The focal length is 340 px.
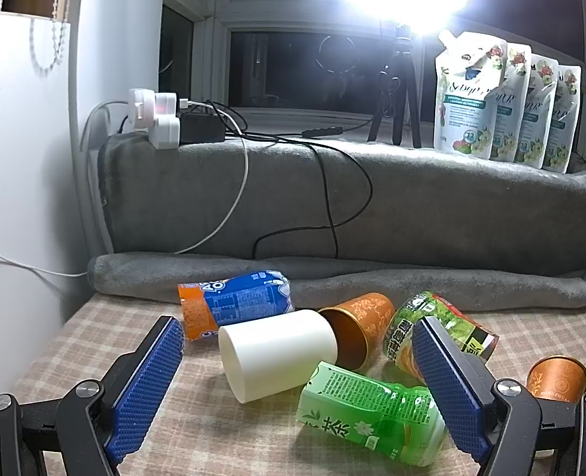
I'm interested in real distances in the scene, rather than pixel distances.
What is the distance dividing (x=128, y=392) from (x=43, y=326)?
420mm

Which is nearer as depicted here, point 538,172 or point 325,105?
point 538,172

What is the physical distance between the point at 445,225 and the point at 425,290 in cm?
9.2

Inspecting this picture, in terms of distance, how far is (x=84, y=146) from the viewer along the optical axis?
1.371 ft

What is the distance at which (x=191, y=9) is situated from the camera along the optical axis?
79.2 cm

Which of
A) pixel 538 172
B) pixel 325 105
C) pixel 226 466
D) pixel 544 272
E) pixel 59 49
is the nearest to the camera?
pixel 226 466

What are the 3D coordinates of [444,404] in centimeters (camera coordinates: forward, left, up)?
(8.2, -4.4, -4.9)

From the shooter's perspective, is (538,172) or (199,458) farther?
(538,172)

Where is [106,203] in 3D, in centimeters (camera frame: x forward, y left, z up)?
(42.9, 26.8, 4.8)

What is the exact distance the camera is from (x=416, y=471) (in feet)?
0.700

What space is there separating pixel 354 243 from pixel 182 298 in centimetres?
23.0

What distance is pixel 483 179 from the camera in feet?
1.306

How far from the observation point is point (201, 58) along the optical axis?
97.7cm

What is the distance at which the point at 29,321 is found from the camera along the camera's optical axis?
32.9 cm

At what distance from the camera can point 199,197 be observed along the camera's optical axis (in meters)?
0.428

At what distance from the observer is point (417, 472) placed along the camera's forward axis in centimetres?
21.2

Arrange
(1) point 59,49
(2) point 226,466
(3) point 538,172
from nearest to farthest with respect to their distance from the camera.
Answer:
(2) point 226,466, (1) point 59,49, (3) point 538,172

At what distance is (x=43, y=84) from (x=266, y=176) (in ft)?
1.092

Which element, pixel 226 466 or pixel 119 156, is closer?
pixel 226 466

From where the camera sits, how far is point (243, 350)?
26.1cm

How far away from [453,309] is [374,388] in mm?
121

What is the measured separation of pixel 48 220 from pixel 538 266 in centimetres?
74.5

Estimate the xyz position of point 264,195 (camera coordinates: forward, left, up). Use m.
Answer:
(0.422, 0.037, 0.053)
